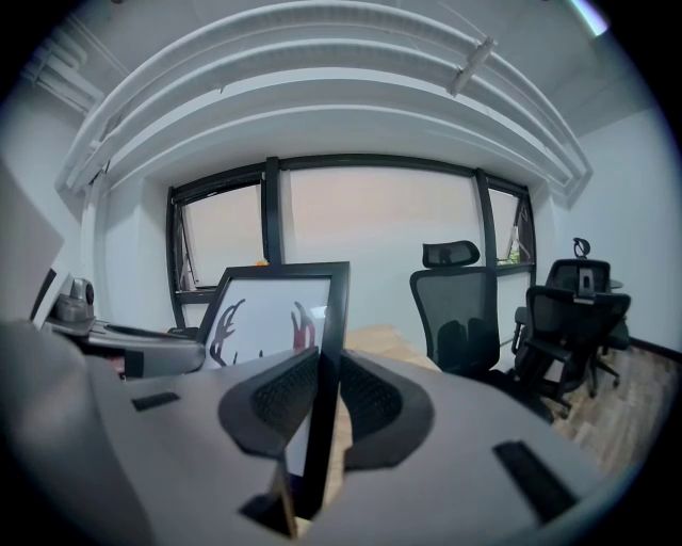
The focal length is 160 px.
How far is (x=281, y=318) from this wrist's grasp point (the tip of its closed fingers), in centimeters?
4.6

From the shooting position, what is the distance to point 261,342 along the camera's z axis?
125 millimetres

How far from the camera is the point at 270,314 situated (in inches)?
5.29

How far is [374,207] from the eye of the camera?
3.353ft

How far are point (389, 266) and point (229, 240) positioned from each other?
1.157 m

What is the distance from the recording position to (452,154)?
2.770 ft

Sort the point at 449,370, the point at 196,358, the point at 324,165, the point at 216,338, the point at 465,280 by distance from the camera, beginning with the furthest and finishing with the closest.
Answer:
1. the point at 324,165
2. the point at 465,280
3. the point at 449,370
4. the point at 216,338
5. the point at 196,358

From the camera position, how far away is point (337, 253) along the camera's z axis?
3.404 ft

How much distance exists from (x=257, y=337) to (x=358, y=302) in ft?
3.200

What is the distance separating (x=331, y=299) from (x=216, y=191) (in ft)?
4.181

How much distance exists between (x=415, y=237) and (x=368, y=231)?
346 mm

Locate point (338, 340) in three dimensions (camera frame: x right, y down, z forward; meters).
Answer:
(0.004, 0.050, 0.113)

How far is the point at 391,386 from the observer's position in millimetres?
63

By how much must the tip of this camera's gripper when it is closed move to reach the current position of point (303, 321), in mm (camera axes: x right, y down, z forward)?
(-17, -14, 20)

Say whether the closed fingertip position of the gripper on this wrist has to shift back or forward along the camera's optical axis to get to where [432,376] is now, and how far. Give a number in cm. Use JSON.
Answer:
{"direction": "back", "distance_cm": 4.2}

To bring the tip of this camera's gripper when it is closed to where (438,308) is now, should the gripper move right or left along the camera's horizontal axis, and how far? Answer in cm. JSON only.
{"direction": "right", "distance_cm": 53.5}

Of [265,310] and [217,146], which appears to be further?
[217,146]

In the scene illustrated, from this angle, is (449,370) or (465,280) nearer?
(449,370)

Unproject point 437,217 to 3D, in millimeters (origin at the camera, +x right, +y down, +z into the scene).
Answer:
(784, -419, 1040)

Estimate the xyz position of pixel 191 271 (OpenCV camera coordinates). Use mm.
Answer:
(-1185, -15, 1099)

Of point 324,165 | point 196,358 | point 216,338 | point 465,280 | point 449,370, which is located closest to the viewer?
point 196,358

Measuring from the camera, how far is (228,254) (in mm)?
1074

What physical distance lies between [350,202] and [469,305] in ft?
3.050

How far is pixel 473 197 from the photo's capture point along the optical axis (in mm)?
1034

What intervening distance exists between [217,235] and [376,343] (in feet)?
4.143

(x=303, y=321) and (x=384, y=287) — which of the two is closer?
(x=303, y=321)

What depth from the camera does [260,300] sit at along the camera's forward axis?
0.142m
